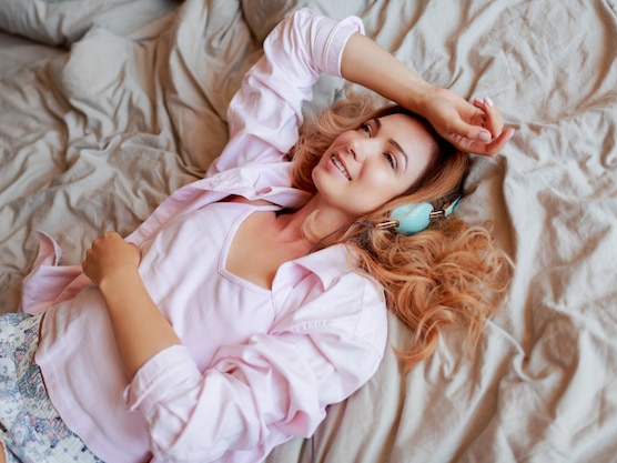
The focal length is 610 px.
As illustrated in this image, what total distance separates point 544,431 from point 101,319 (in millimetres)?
685

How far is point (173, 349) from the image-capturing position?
87 cm

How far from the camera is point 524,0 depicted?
1352mm

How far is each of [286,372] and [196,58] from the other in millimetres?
906

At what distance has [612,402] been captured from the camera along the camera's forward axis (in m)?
0.83

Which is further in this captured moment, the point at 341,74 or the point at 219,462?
the point at 341,74

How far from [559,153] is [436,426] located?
537 millimetres

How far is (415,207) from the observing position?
41.7 inches

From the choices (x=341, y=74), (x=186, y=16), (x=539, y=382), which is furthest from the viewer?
(x=186, y=16)

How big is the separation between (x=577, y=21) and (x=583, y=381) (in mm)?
791

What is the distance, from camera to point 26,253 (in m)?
1.28

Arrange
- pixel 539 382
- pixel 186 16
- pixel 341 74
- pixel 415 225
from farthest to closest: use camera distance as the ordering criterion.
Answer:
pixel 186 16
pixel 341 74
pixel 415 225
pixel 539 382

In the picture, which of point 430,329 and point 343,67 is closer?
point 430,329

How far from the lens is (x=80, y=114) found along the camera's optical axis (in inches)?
57.6

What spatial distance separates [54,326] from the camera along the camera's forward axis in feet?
3.36

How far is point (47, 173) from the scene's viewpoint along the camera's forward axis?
140 cm

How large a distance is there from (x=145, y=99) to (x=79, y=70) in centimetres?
17

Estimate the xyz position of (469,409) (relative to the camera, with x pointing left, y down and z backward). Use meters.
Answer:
(-0.23, 0.25, -0.88)

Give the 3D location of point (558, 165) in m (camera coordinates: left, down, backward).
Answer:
(-0.43, -0.11, -1.07)

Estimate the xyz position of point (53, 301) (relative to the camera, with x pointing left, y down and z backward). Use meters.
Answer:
(0.50, 0.14, -1.19)

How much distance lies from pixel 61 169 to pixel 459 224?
0.91 metres

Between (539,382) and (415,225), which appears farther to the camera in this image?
(415,225)

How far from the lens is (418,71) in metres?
1.31
